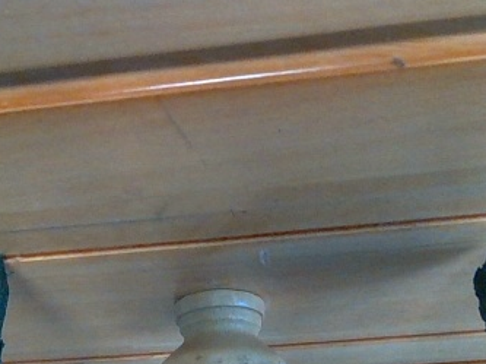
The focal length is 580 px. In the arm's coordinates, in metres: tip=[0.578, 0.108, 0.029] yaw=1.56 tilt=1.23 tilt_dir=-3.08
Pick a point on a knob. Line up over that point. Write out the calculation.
Knob: pixel (219, 350)
Where the gripper would land: (229, 263)
Error right in the image ≈ -0.004 m
Error up in the image ≈ -0.011 m
Image right, in the arm's axes = (cos(yaw), sin(yaw)) = (cos(1.56), sin(1.56)) = (0.011, 1.000)
Image up, in the arm's axes = (-sin(yaw), cos(yaw)) = (-1.000, 0.011)
Move = error right · image right + error up · image up = -0.004 · (0.011, 1.000) + (-0.011) · (-1.000, 0.011) = (0.011, -0.004) m
New position = tip + move = (0.578, 0.108) + (0.011, -0.004) = (0.589, 0.104) m
Distance to move = √(0.011² + (-0.004)²) = 0.012 m
Lined up to begin with (within 0.02 m)? 0.012 < 0.02, so yes
